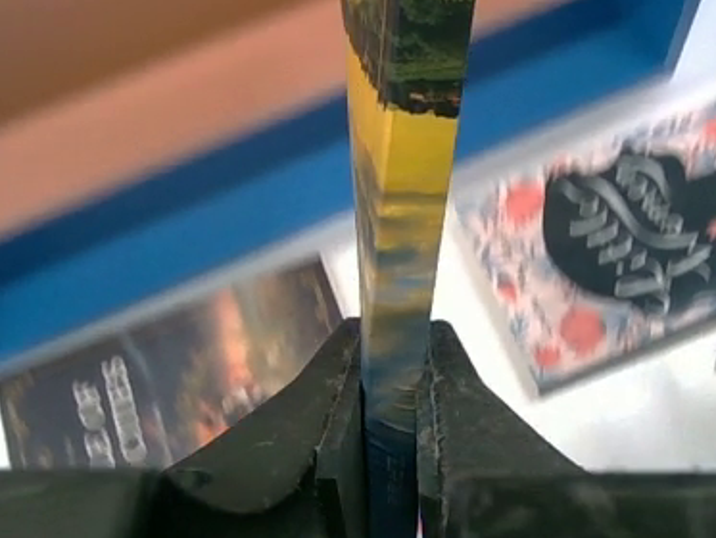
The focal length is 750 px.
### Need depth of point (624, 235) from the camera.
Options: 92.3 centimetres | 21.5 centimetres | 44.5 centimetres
44.5 centimetres

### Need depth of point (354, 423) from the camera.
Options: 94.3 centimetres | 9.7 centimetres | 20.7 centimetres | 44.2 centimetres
9.7 centimetres

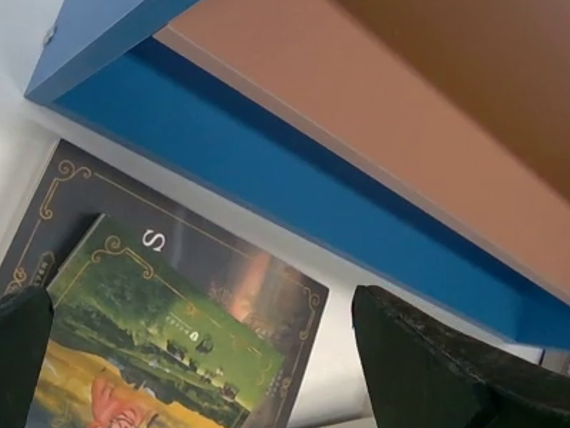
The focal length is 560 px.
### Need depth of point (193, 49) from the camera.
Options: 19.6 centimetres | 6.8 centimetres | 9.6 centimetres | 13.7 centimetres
19.6 centimetres

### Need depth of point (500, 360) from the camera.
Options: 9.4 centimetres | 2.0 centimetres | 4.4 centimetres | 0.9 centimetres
9.4 centimetres

